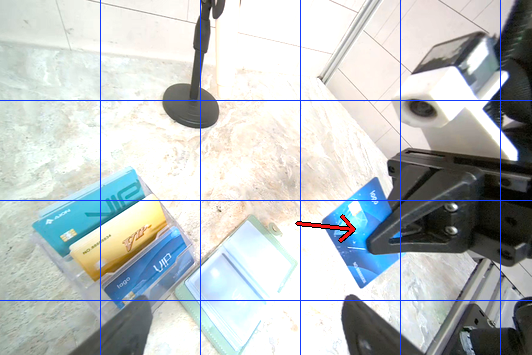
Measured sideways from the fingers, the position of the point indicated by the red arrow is 8.9 cm right.
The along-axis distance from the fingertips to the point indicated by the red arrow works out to 6.8 cm.
